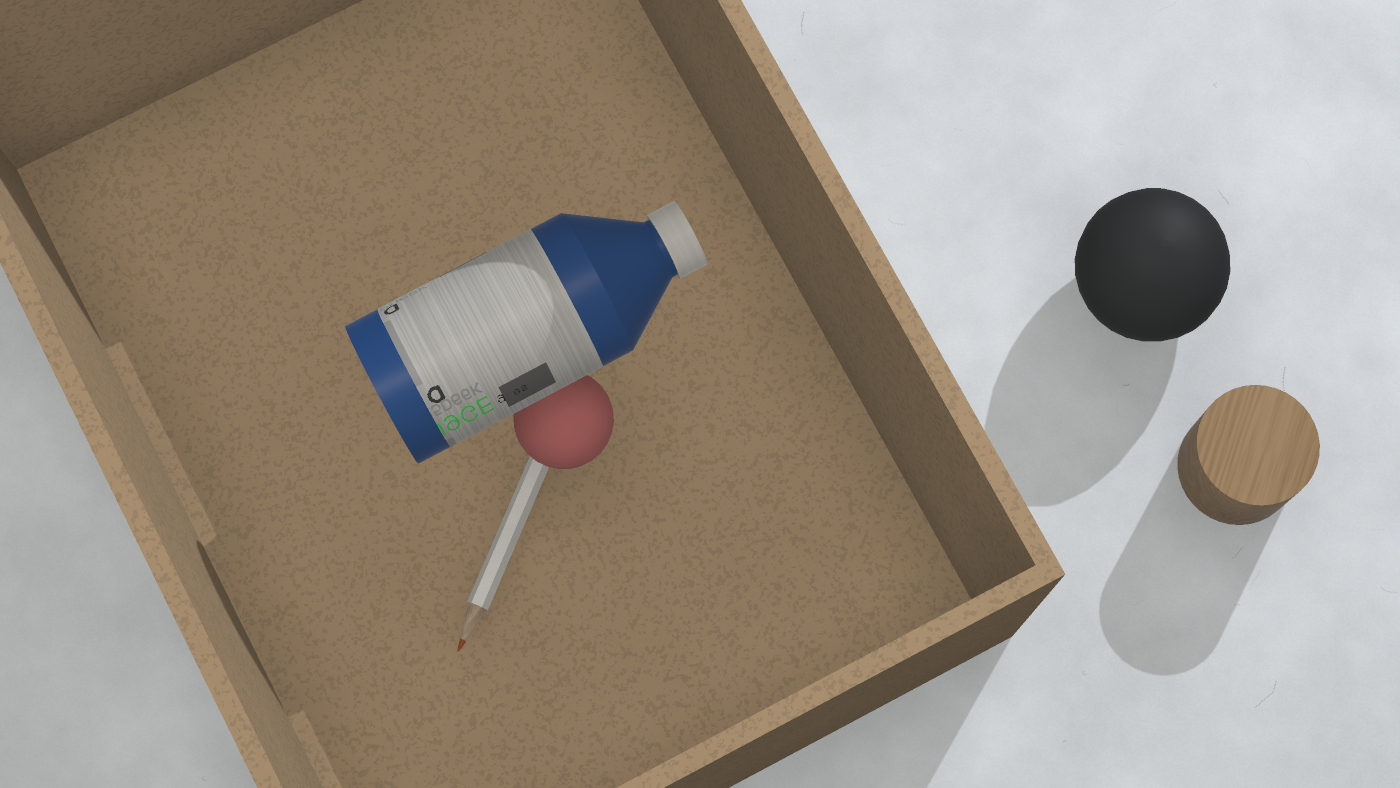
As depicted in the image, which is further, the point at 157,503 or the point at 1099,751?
the point at 1099,751

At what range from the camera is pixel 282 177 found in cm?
122.2

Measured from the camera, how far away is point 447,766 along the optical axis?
45.80 inches

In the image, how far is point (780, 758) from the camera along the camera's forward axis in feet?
3.798

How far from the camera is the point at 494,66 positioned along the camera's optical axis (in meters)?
1.234

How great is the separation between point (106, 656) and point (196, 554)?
3.14 inches

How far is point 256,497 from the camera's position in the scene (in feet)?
3.901

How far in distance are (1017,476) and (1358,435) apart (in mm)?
152

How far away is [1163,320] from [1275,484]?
0.275 ft

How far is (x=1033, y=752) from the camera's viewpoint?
1.169 meters

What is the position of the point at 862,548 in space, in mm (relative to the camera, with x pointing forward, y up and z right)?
(1185, -67, 71)

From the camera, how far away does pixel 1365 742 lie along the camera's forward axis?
3.841 ft

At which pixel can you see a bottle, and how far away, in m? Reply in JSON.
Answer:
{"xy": [519, 322], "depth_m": 1.103}

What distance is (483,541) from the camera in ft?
3.889

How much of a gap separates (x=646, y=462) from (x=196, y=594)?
230 mm

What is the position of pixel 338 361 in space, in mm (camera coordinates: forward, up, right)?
(1203, 14, -160)

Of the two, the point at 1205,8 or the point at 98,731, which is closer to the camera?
the point at 98,731

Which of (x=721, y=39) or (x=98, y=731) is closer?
(x=721, y=39)
